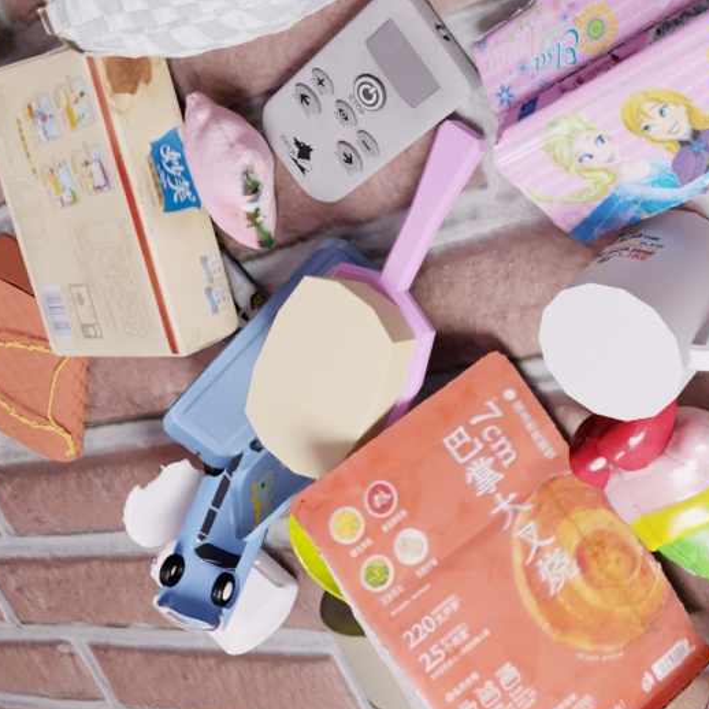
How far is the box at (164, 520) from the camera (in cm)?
96.4
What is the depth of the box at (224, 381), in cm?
82.4
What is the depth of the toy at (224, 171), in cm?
78.4
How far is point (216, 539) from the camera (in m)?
0.88
